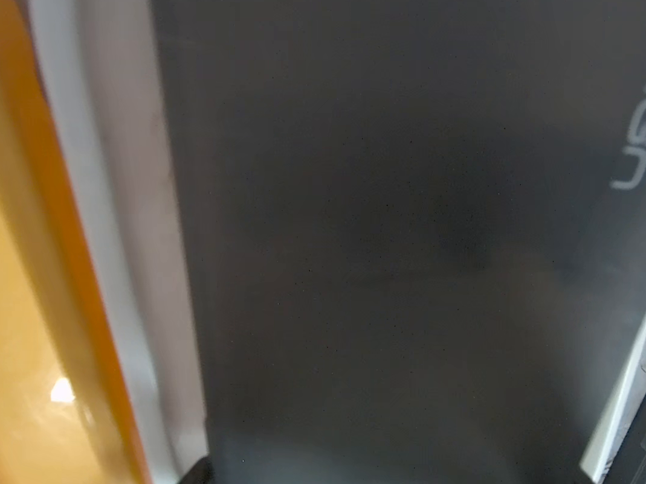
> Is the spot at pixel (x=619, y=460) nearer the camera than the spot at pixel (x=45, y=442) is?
nope
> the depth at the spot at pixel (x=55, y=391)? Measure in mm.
about 149 mm
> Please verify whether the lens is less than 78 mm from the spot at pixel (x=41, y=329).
nope
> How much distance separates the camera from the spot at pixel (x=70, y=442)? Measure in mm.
about 157 mm
